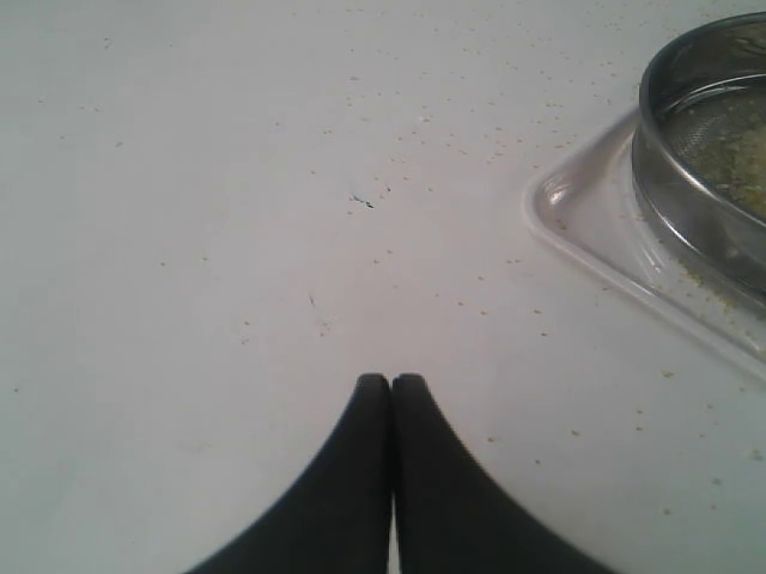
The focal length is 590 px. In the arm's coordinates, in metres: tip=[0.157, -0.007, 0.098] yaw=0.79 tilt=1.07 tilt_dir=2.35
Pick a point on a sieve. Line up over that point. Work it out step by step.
Sieve: pixel (700, 130)
Where the gripper would land: (380, 560)
Error right in the picture ≈ 0.178 m
Error up in the picture ≈ 0.217 m
Picture right, in the arm's axes = (cos(yaw), sin(yaw)) = (cos(0.79), sin(0.79)) = (0.704, 0.710)
Picture up, in the arm's axes = (-sin(yaw), cos(yaw)) = (-0.710, 0.704)
Move = error right * picture right + error up * picture up = 0.178 * (0.704, 0.710) + 0.217 * (-0.710, 0.704) = (-0.029, 0.279) m
Target = tip + move = (0.157, -0.007) + (-0.029, 0.279) = (0.128, 0.272) m
Length of the move = sqrt((-0.029)^2 + 0.279^2) = 0.281 m
Lined up before the move (within 0.02 m)? 0.281 >= 0.02, so no
